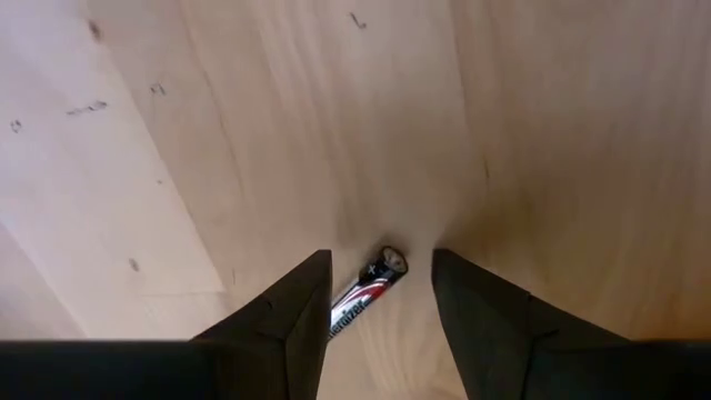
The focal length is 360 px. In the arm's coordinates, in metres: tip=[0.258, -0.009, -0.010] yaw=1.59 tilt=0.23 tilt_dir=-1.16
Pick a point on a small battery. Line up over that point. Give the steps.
Small battery: pixel (383, 271)
Going straight down, the gripper lands at: (391, 266)
Gap right in the picture ~ -0.001 m
Gap up in the picture ~ 0.002 m
Picture right, in the arm's axes = (cos(yaw), sin(yaw)) = (cos(1.59), sin(1.59)) = (-0.019, 1.000)
Picture up, in the arm's axes = (-sin(yaw), cos(yaw)) = (-1.000, -0.019)
Move = gap right * picture right + gap up * picture up = -0.001 * (-0.019, 1.000) + 0.002 * (-1.000, -0.019) = (-0.002, -0.001) m
Goal = tip + move = (0.258, -0.009) + (-0.002, -0.001) = (0.256, -0.010) m
Length of the move = sqrt((-0.002)**2 + (-0.001)**2) = 0.002 m
Lined up before moving (within 0.02 m)? 0.002 < 0.02, so yes
